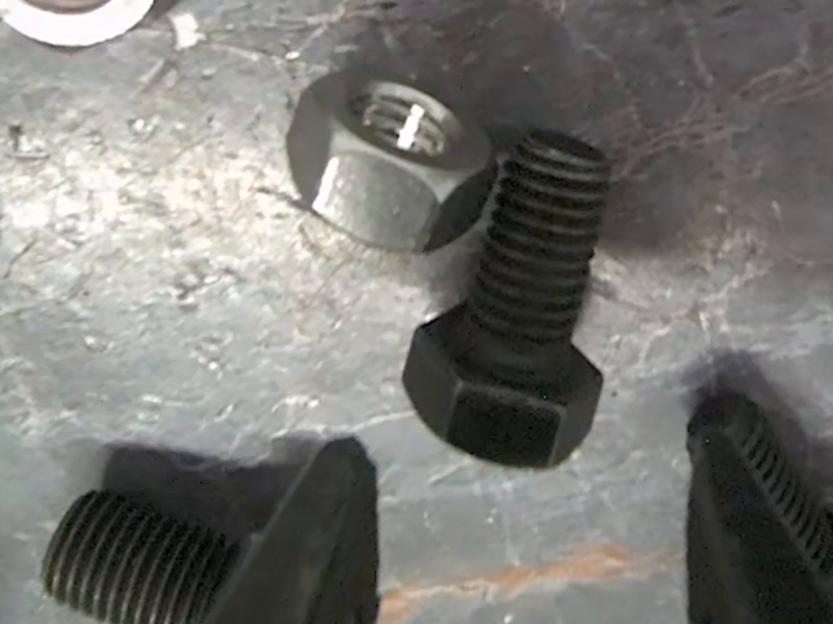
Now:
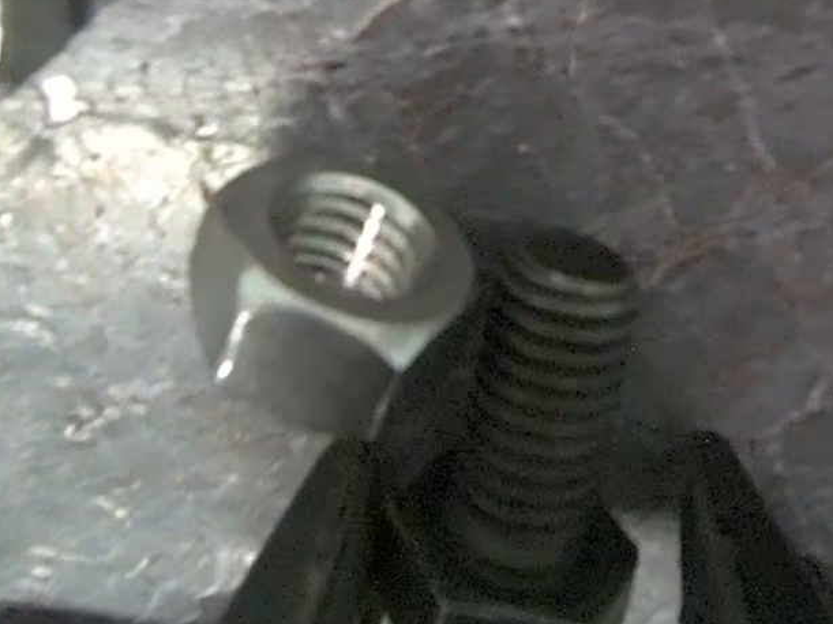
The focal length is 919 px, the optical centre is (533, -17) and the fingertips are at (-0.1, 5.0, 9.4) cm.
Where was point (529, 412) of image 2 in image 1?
[531, 251]
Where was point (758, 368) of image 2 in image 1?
[706, 244]
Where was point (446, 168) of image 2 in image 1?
[469, 83]
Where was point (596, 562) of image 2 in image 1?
[575, 368]
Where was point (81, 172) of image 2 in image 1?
[198, 88]
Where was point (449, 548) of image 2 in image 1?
[466, 351]
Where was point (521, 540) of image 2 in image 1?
[520, 347]
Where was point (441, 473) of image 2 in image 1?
[460, 308]
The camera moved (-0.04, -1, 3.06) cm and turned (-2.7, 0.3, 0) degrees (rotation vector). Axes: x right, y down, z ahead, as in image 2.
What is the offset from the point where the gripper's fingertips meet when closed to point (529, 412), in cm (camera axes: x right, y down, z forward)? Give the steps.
Match in image 1: (531, 251)
Lens distortion: small
Corrected for the turn = (531, 251) rotated by (2.7, -0.3, 0) degrees = (526, 205)
Shift in y = 205 - 412 = -207 px
Pixels from centre = 205 - (-17) = 222 px
Depth = (focal length · move down - pixels from centre · move ahead) / shift = (919 · (-1) - 222 · 3.06) / (-207) = (-919 - 679.32) / (-207) = -1598.32 / (-207) = 7.7 cm
Right of the camera ≈ 0.0 cm
Down from the camera ≈ 3.4 cm
Offset = (right, down, depth) - fingertips = (0.0, 3.4, 7.7) - (-0.1, 5.0, 9.4) = (0.1, -1.6, -1.7) cm
Is that point where the fingertips would close? no
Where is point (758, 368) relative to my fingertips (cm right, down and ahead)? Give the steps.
Match in image 1: (706, 244)
Lens distortion: small
Corrected for the turn = (706, 244) rotated by (2.7, -0.3, 0) degrees = (699, 198)
Shift in y = 198 - 368 = -170 px
Pixels from centre = 198 - (-17) = 215 px
Depth = (focal length · move down - pixels from centre · move ahead) / shift = (919 · (-1) - 215 · 3.06) / (-170) = (-919 - 657.9) / (-170) = -1576.9 / (-170) = 9.3 cm
Right of the camera ≈ 2.3 cm
Down from the camera ≈ 3.7 cm
Offset = (right, down, depth) - fingertips = (2.3, 3.7, 9.3) - (-0.1, 5.0, 9.4) = (2.4, -1.3, -0.1) cm
Is that point where the fingertips would close? maybe
